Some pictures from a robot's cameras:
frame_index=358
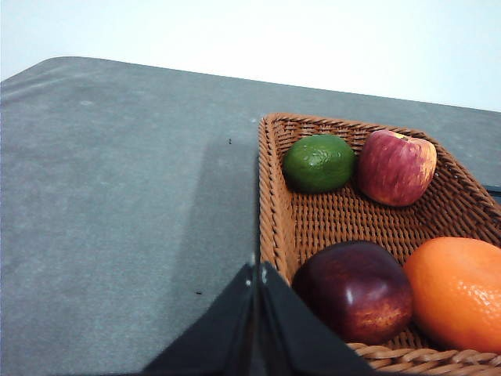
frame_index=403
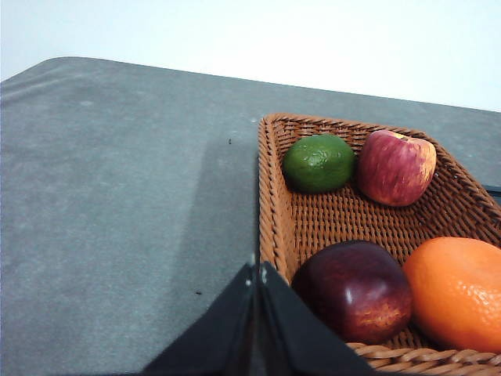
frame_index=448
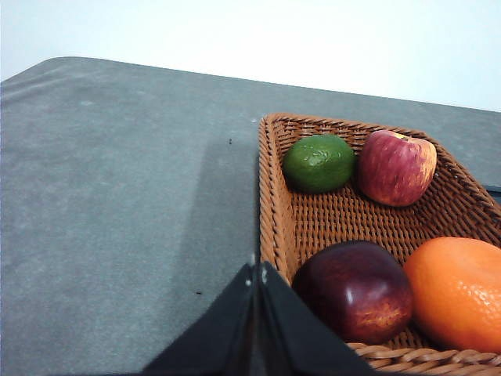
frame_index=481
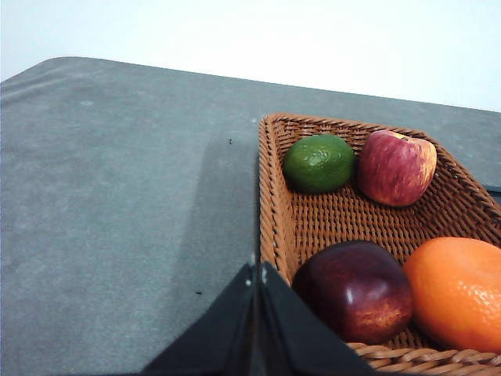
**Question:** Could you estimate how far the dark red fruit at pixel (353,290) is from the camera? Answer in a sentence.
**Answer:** The dark red fruit at pixel (353,290) sits about 19.1 centimeters away.

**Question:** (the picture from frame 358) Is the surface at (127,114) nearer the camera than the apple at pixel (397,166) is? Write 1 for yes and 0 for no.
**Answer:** 0

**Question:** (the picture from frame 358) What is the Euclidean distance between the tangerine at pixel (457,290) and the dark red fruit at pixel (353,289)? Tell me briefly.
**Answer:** 6.4 centimeters or so.

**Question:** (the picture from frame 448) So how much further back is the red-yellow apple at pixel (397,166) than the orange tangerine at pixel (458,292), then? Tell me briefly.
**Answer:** Roughly 12.2 centimeters.

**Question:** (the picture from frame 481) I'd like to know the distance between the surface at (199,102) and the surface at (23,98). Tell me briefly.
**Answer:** Straight line: 24.6 centimeters.

